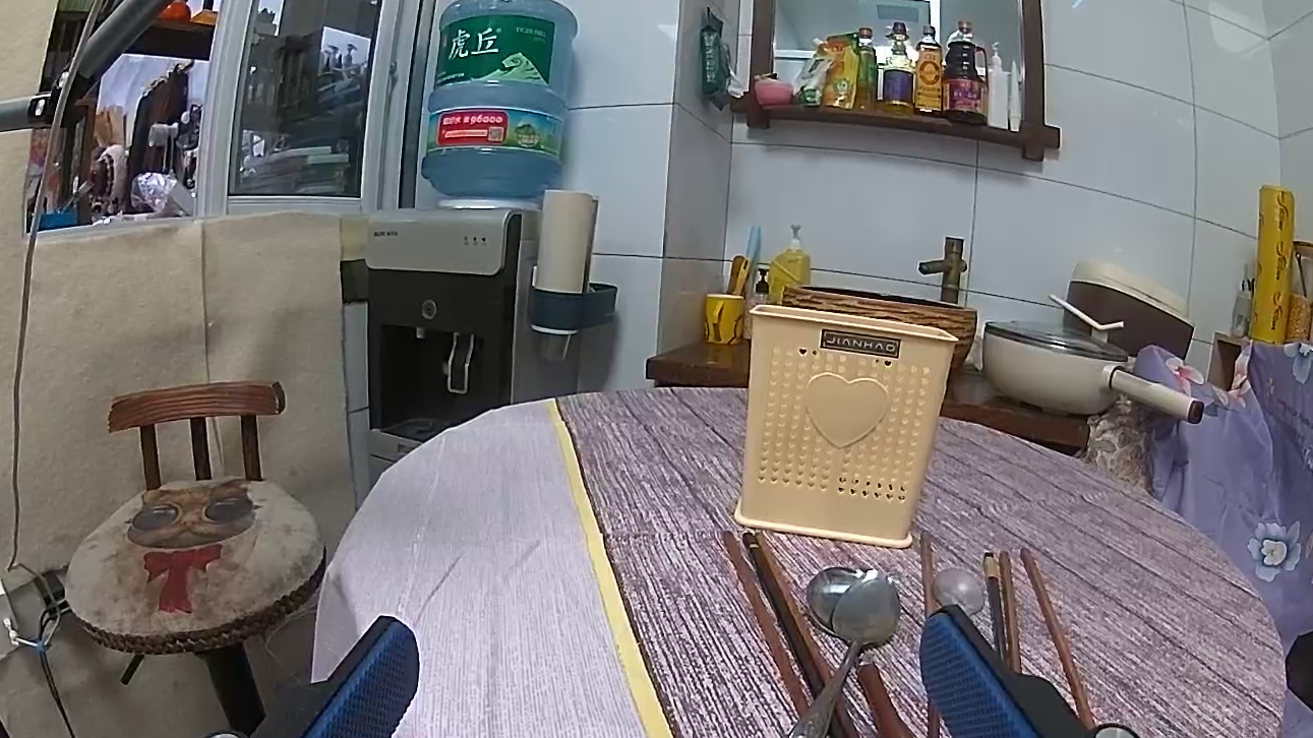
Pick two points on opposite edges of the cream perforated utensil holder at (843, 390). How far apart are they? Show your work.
Real size ≈ 13.1 cm
Edge pixels: (748, 414), (934, 439)
Size in the image = √((934 − 748)² + (439 − 414)²) = 188 px
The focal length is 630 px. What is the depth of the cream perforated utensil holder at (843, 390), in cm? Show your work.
Distance from the camera = focal length × real size / size in the image = 630 × 13.1 / 188 = 43.9 cm
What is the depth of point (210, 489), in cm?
63.2
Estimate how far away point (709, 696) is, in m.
0.265
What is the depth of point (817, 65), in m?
1.199
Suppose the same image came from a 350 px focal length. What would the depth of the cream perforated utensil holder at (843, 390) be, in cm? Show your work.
Distance from the camera = focal length × real size / size in the image = 350 × 13.1 / 188 = 24.4 cm
